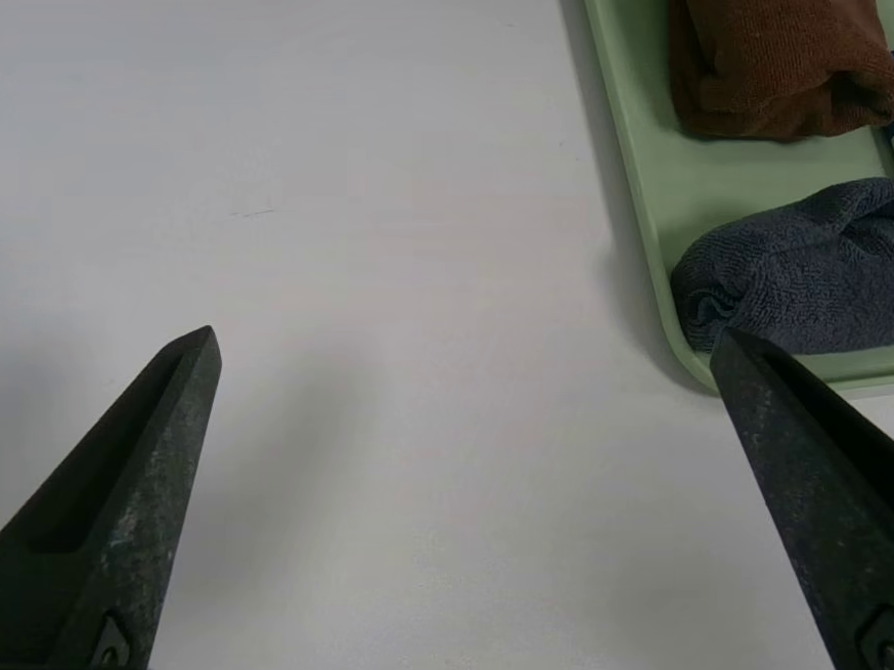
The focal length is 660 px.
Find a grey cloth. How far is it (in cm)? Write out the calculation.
Location: (847, 267)
Opposite edges: (828, 187), (860, 350)
Span in the image = √((860 − 828)² + (350 − 187)²) = 166 px
Real span ≈ 5.9 cm
Distance from the camera = focal length × real span / span in the image = 660 × 5.9 / 166 = 23.5 cm
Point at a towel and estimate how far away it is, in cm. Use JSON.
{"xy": [780, 65], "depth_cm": 24.4}
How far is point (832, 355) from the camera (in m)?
0.27
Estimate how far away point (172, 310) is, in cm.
23.6
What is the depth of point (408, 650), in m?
0.22
